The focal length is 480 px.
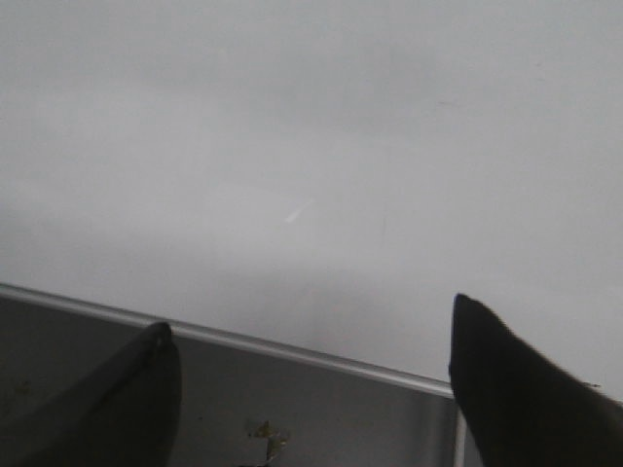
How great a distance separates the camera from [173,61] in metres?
0.304

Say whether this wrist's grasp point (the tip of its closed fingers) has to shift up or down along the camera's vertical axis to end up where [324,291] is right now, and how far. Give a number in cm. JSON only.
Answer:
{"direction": "down", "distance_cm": 2.3}

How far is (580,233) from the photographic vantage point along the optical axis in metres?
0.317

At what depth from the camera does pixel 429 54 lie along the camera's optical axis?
276mm

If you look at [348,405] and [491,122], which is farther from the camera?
[348,405]

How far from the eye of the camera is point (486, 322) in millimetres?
106

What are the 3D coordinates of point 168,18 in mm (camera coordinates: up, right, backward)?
(122, -84, -290)

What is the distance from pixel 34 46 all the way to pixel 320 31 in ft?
0.613

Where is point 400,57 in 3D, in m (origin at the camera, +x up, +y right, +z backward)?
(0.095, 0.053, -0.279)

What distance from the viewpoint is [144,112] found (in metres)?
0.326

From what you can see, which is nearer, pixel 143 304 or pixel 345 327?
pixel 345 327

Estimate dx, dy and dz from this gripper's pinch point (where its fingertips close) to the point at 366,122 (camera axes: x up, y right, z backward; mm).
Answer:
(95, 34, -186)

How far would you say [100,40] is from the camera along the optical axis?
0.304 meters

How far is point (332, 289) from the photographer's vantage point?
38.1 centimetres

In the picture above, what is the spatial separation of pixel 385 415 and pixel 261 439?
27.4 cm

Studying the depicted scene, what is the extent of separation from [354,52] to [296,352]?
0.858 ft

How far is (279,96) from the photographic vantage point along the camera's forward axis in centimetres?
30.4

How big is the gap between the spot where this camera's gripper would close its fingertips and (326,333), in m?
0.298

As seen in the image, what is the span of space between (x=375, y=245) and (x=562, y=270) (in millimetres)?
128

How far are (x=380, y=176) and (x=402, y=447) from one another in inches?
34.95

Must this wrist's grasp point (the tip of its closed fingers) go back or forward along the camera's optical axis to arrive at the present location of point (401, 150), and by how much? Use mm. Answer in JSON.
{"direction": "forward", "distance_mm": 192}

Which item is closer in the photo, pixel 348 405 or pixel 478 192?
pixel 478 192

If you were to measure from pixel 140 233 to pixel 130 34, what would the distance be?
0.152 m

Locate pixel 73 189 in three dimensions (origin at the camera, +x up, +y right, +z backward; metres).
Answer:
(0.025, -0.180, -0.370)

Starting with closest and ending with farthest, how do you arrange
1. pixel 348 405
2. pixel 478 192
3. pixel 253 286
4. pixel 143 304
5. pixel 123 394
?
pixel 123 394 < pixel 478 192 < pixel 253 286 < pixel 143 304 < pixel 348 405

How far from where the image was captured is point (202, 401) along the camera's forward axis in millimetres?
1058

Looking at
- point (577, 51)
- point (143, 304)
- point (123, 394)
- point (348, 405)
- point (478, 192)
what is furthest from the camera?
point (348, 405)
